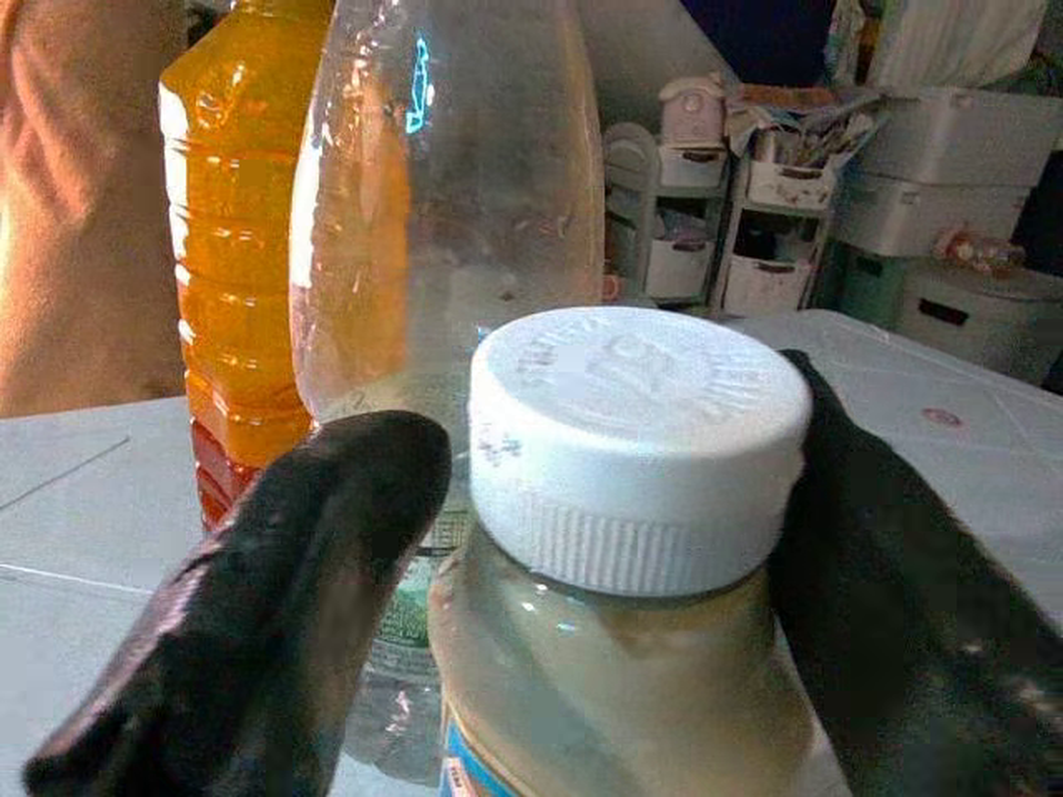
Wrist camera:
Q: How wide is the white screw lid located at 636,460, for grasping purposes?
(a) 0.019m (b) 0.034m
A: (b)
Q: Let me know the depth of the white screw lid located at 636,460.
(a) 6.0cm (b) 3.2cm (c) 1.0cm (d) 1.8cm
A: (a)
